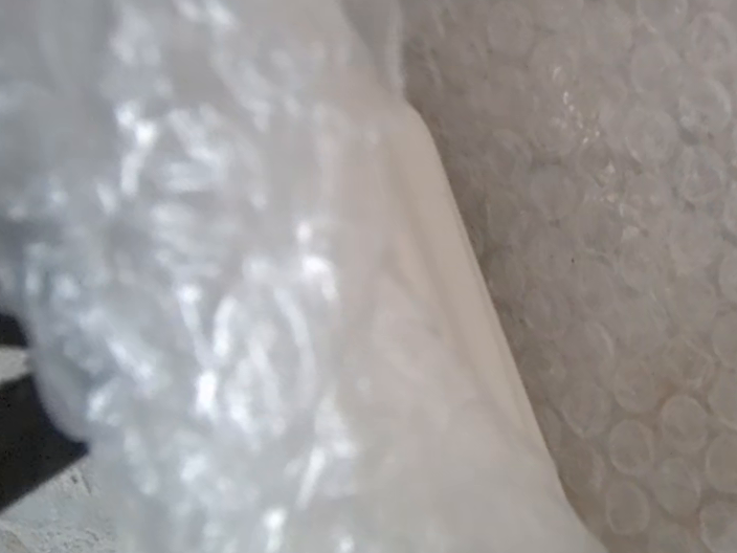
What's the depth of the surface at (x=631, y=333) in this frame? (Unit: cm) 13.0 centimeters
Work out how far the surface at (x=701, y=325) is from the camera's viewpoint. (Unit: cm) 12.4 centimeters
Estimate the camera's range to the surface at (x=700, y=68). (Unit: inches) 4.7 inches
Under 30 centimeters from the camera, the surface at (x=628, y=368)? yes
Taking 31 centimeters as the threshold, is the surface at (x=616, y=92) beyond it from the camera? no
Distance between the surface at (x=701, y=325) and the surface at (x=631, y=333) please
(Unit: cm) 1.4 centimeters
